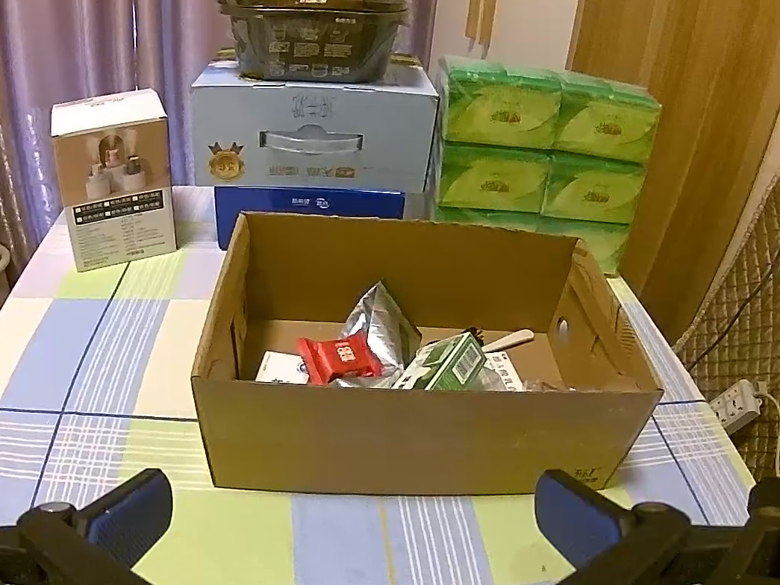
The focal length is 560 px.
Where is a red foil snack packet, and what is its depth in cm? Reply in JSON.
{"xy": [328, 359], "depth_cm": 45.1}
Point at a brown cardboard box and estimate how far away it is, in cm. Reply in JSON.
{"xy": [294, 274], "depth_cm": 54.4}
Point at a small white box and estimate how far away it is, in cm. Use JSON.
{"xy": [107, 140], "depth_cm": 54.1}
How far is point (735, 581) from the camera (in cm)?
6.1
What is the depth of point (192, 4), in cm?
126.0
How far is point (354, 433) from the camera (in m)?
0.378
